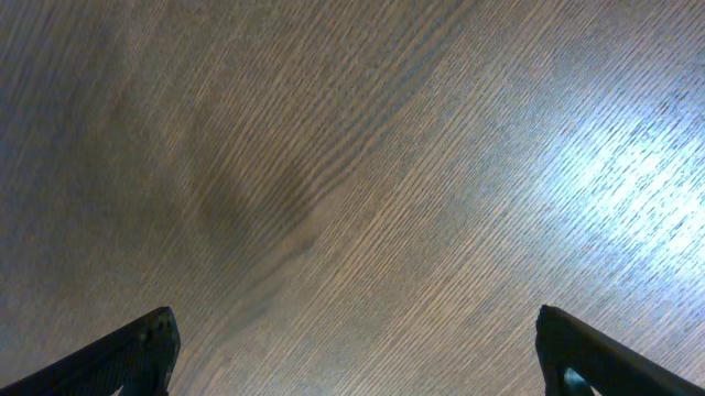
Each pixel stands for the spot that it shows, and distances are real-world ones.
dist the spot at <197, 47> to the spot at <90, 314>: 7 inches.
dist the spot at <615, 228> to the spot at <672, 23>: 4 inches.
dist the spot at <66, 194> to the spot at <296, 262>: 6 inches.
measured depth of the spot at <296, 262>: 8 inches.
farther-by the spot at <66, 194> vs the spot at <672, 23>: 2 inches.
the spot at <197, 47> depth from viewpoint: 7 inches.
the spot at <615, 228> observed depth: 8 inches.
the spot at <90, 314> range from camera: 9 inches.
